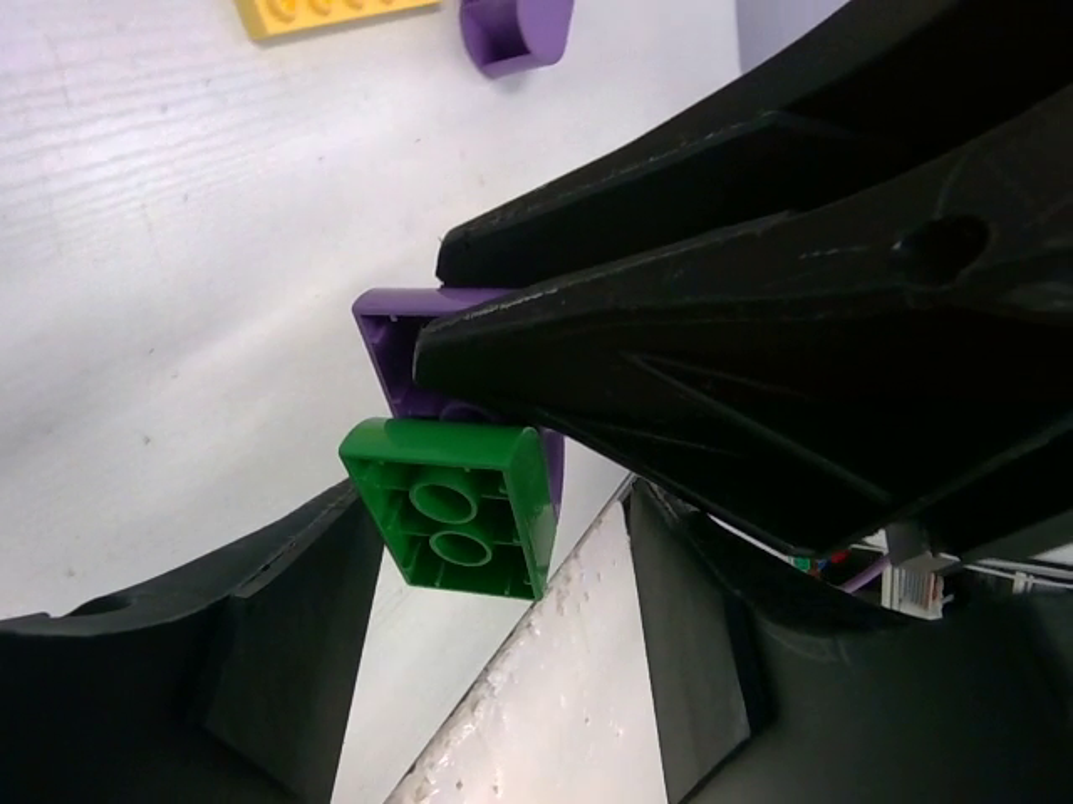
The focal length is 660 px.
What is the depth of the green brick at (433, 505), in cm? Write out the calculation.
Real span ~ 3.9 cm
Endpoints: (365, 500), (554, 515)
Span in pixels = sqrt((554 - 365)**2 + (515 - 500)**2) = 190 px
Depth = focal length * real span / span in pixels = 660 * 3.9 / 190 = 13.5 cm
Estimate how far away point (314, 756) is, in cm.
10.2
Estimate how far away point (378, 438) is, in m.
0.12
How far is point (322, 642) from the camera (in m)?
0.10
